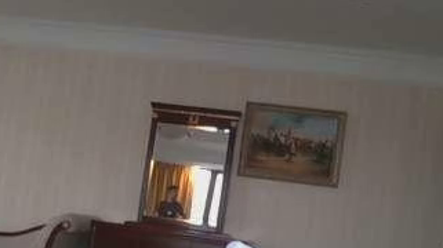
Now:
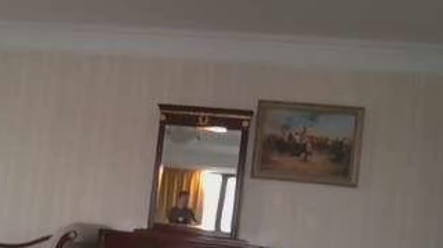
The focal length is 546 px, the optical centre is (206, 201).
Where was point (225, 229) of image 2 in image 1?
[212, 223]
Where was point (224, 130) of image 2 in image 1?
[213, 129]
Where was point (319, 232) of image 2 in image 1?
[300, 229]
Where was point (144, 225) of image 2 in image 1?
[134, 217]
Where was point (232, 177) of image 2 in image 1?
[220, 173]
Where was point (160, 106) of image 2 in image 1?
[153, 105]
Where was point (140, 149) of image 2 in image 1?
[132, 145]
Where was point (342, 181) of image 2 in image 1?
[323, 181]
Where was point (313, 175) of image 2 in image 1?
[296, 175]
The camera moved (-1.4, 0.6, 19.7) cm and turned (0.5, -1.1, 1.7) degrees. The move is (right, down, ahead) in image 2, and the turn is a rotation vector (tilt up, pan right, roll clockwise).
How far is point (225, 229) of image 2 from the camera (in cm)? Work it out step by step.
In image 1: (212, 223)
Lens distortion: small
With the camera's turn undone = (212, 223) rotated by (-0.5, 1.1, -1.7) degrees = (223, 227)
Parallax in x = 223 - 225 = -2 px, too small to triangulate
Estimated depth ≈ 402.0 cm
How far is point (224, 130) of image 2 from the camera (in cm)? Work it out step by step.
In image 1: (213, 129)
Lens distortion: small
With the camera's turn undone = (213, 129) rotated by (-0.5, 1.1, -1.7) degrees = (221, 133)
Parallax in x = 221 - 224 = -3 px, too small to triangulate
Estimated depth ≈ 406.2 cm
